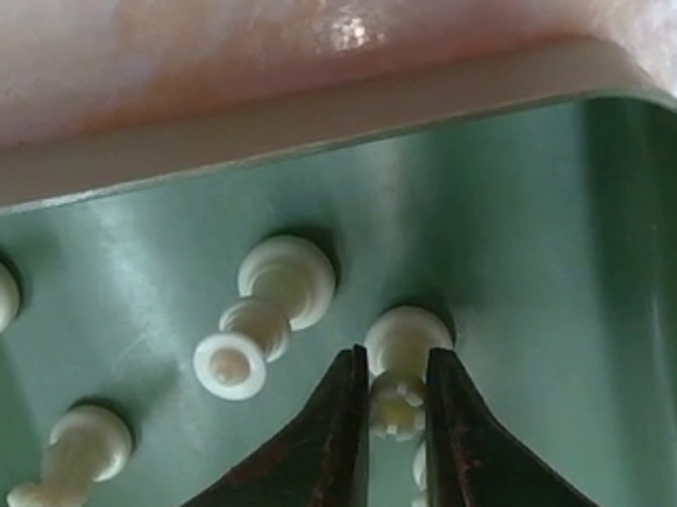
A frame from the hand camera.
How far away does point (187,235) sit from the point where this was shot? 169 millimetres
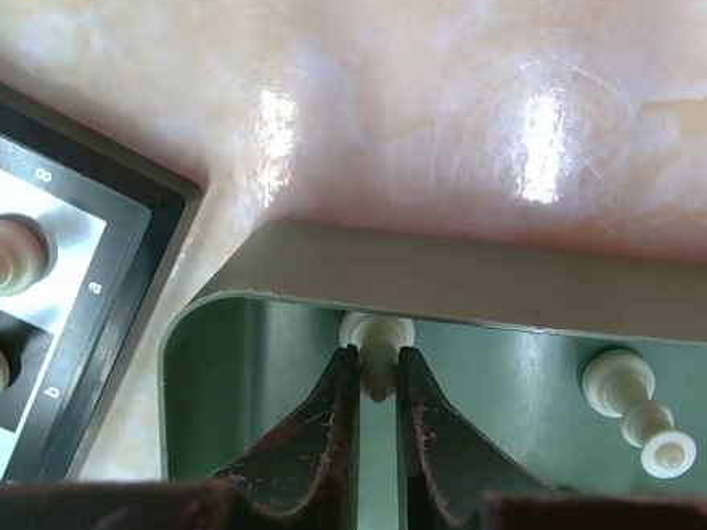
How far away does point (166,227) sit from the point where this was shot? 149 millimetres
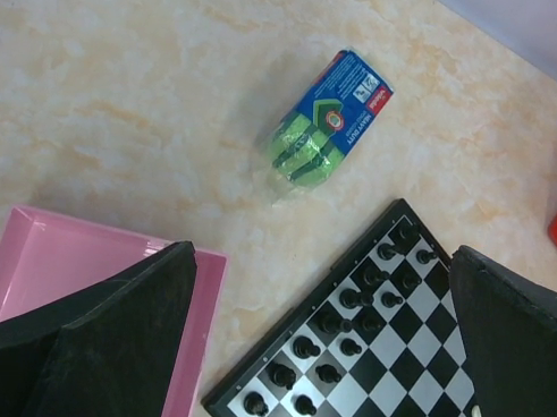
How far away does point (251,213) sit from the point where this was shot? 428 millimetres
